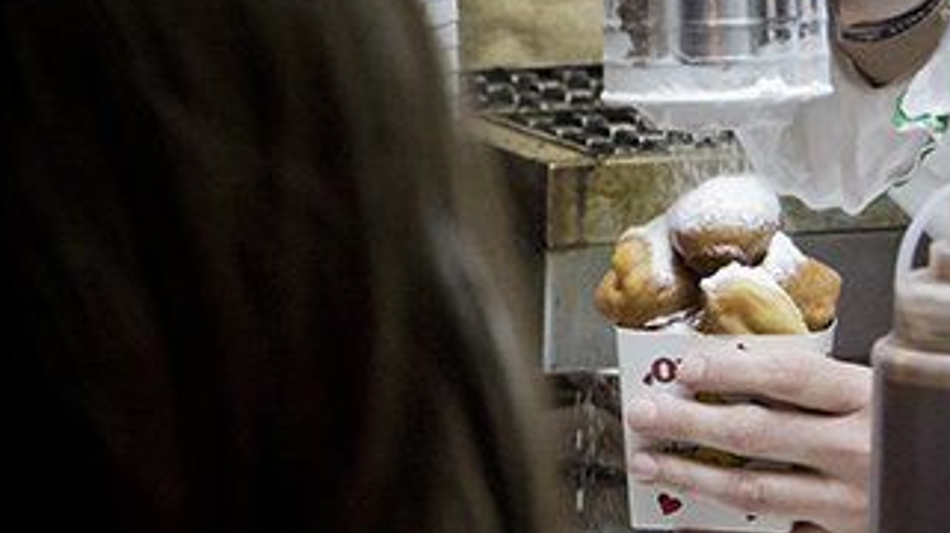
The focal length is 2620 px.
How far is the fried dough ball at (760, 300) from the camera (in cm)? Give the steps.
Opposite edges: (699, 312), (802, 312)
True size ≈ 8.5 cm
Apparent size = 802 - 699 = 103 px
Distance from the camera = focal length * true size / apparent size = 2620 * 8.5 / 103 = 216.2 cm
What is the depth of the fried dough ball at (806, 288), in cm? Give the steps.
Opposite edges: (775, 233), (837, 321)
True size ≈ 9.3 cm
Apparent size = sqrt((837 - 775)^2 + (321 - 233)^2) = 108 px
Distance from the camera = focal length * true size / apparent size = 2620 * 9.3 / 108 = 225.6 cm
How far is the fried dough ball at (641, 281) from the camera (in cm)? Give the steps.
Opposite edges: (647, 222), (647, 329)
True size ≈ 9.1 cm
Apparent size = 329 - 222 = 107 px
Distance from the camera = focal length * true size / apparent size = 2620 * 9.1 / 107 = 222.8 cm
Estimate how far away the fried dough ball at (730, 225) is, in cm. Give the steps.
Opposite edges: (664, 220), (782, 220)
True size ≈ 10.1 cm
Apparent size = 782 - 664 = 118 px
Distance from the camera = focal length * true size / apparent size = 2620 * 10.1 / 118 = 224.3 cm
